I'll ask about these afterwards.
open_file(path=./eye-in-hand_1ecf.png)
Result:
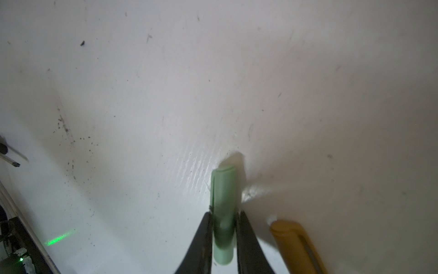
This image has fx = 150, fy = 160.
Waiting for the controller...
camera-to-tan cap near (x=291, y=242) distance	7.8 cm
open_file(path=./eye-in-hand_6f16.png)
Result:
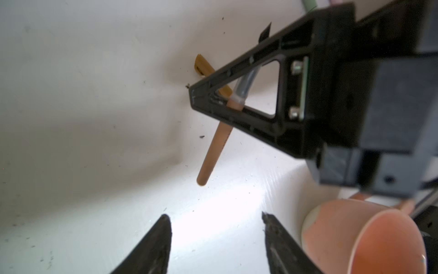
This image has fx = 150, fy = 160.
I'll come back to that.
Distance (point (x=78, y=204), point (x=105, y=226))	3.2 cm
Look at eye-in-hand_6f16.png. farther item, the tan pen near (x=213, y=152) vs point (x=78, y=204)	point (x=78, y=204)
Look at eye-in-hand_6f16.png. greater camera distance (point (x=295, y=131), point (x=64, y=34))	point (x=64, y=34)
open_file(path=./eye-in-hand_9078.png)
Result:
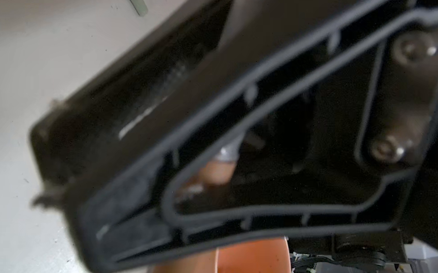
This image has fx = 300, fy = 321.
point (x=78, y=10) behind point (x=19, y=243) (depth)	6.6 cm
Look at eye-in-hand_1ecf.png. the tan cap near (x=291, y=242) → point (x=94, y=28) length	20.4 cm
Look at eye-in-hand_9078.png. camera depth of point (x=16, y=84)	19.3 cm
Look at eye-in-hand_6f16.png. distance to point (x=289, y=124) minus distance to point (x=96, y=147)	-7.2 cm
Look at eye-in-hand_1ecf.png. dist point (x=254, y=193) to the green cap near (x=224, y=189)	1.8 cm
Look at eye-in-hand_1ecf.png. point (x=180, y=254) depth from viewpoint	12.5 cm
